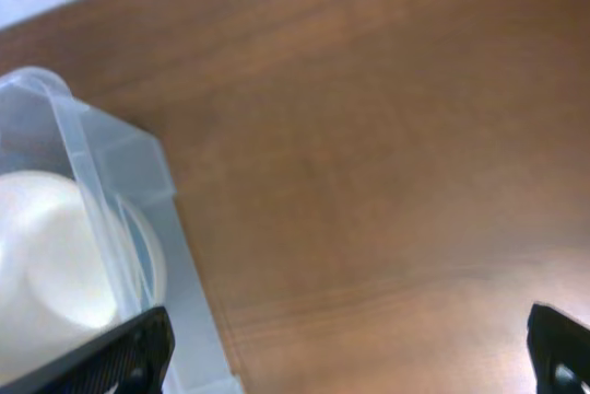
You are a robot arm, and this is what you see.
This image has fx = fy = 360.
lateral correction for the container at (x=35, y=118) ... left
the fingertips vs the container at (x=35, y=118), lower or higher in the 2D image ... lower
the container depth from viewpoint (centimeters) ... 29.4
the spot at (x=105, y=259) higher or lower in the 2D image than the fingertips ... higher
